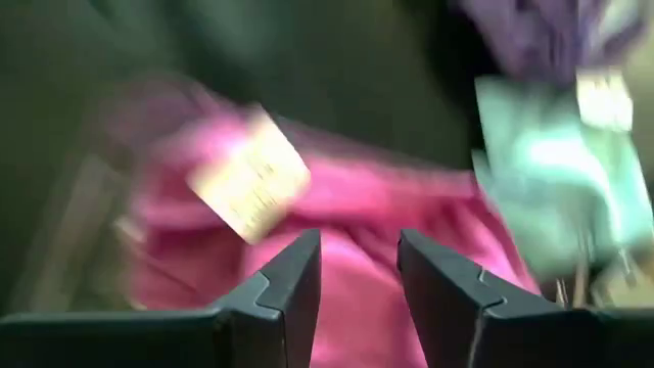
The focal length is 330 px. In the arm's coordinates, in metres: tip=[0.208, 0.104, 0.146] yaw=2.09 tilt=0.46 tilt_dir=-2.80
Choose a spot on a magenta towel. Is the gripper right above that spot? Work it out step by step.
Magenta towel: pixel (371, 205)
Going straight down, the gripper lands at: (328, 225)
Offset right in the image ~ 0.019 m
Offset up in the image ~ 0.013 m
Image right, in the arm's axes = (cos(yaw), sin(yaw)) = (cos(2.09), sin(2.09)) = (-0.496, 0.868)
Image up, in the arm's axes = (-sin(yaw), cos(yaw)) = (-0.868, -0.496)
Move = offset right * image right + offset up * image up = 0.019 * (-0.496, 0.868) + 0.013 * (-0.868, -0.496) = (-0.021, 0.010) m
New position = tip + move = (0.208, 0.104) + (-0.021, 0.010) = (0.187, 0.114) m
Distance to move = sqrt((-0.021)**2 + 0.010**2) = 0.023 m
Lined up (within 0.02 m)? 0.023 >= 0.02, so no
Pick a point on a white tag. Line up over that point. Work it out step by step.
White tag: pixel (605, 101)
Going straight down, the gripper lands at: (328, 225)
Offset right in the image ~ 0.190 m
Offset up in the image ~ 0.087 m
Image right, in the arm's axes = (cos(yaw), sin(yaw)) = (cos(2.09), sin(2.09)) = (-0.496, 0.868)
Image up, in the arm's axes = (-sin(yaw), cos(yaw)) = (-0.868, -0.496)
Move = offset right * image right + offset up * image up = 0.190 * (-0.496, 0.868) + 0.087 * (-0.868, -0.496) = (-0.170, 0.122) m
New position = tip + move = (0.208, 0.104) + (-0.170, 0.122) = (0.038, 0.226) m
Distance to move = sqrt((-0.170)**2 + 0.122**2) = 0.209 m
Already lined up (within 0.02 m)? 0.209 >= 0.02, so no
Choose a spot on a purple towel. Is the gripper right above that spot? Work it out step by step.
Purple towel: pixel (553, 37)
Going straight down, the gripper lands at: (328, 225)
Offset right in the image ~ 0.161 m
Offset up in the image ~ 0.137 m
Image right, in the arm's axes = (cos(yaw), sin(yaw)) = (cos(2.09), sin(2.09)) = (-0.496, 0.868)
Image up, in the arm's axes = (-sin(yaw), cos(yaw)) = (-0.868, -0.496)
Move = offset right * image right + offset up * image up = 0.161 * (-0.496, 0.868) + 0.137 * (-0.868, -0.496) = (-0.199, 0.072) m
New position = tip + move = (0.208, 0.104) + (-0.199, 0.072) = (0.009, 0.176) m
Distance to move = sqrt((-0.199)**2 + 0.072**2) = 0.212 m
Lined up (within 0.02 m)? 0.212 >= 0.02, so no
